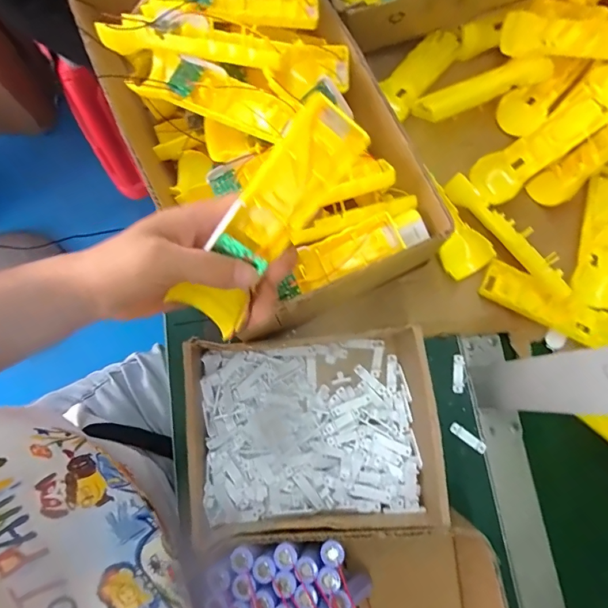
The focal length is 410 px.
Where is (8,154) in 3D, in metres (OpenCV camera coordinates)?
(-0.900, -0.457, 1.249)

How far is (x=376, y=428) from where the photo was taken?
1.308ft

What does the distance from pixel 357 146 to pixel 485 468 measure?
0.331 metres

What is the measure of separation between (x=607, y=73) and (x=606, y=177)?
4.78 inches

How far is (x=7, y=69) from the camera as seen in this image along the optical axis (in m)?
1.143

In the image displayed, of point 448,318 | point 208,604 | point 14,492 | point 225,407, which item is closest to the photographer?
point 14,492

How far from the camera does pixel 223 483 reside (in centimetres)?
36.0

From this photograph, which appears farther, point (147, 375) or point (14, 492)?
point (147, 375)

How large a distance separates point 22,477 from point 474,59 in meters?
0.591

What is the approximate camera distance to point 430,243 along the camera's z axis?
0.354 meters

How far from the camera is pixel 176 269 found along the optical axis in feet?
0.787

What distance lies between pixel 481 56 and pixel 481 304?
30.5 centimetres

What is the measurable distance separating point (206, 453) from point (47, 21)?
77.2cm

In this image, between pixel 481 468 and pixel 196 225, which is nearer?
pixel 196 225

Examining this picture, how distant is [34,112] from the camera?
1367 millimetres

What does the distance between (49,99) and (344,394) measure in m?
1.471

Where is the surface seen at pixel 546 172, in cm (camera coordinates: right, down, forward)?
(27.5, -14.9, 46.6)

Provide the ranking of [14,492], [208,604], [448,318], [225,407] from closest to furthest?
[14,492], [208,604], [225,407], [448,318]

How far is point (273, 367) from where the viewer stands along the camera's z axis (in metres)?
0.403

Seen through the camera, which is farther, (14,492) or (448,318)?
(448,318)

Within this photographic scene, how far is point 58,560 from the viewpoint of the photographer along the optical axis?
8.78 inches

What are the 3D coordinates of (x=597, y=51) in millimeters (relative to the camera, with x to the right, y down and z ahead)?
(326, -280, 453)

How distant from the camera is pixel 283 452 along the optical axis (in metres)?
0.386
